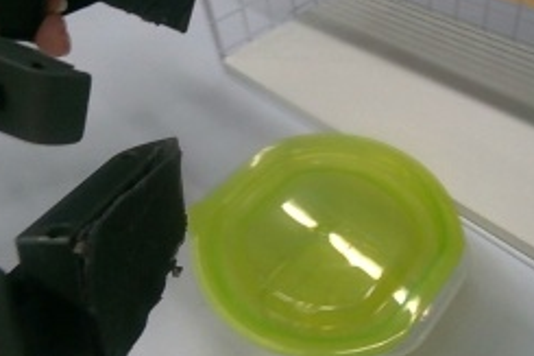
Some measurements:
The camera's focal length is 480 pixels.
The real-world width of the lime-green lid is close to 100 mm.
The scene depth at the lime-green lid is 197 mm.
